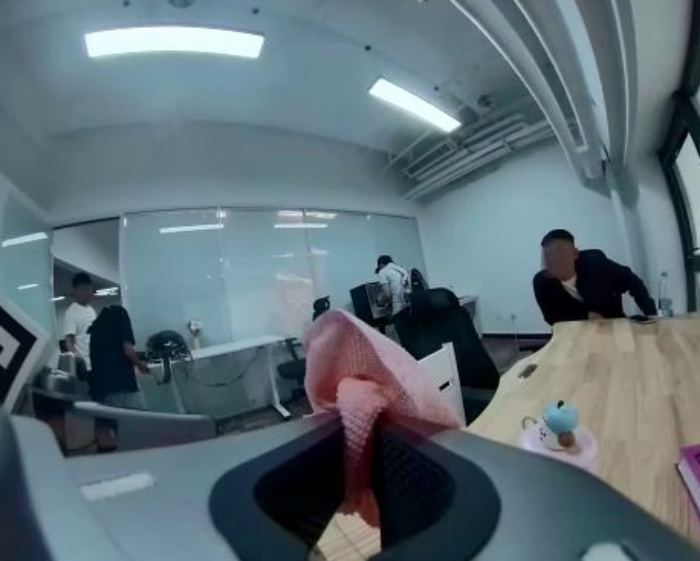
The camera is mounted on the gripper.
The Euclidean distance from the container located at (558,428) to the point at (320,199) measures 3.36 m.
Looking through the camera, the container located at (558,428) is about 0.11 m away.
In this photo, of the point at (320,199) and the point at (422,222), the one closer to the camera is the point at (320,199).
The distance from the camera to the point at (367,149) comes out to 3.72 m.
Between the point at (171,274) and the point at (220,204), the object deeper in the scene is the point at (220,204).
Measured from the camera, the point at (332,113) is 2.59 m away.
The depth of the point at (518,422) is 0.35 m.
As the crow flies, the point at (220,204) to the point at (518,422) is 3.10 m.
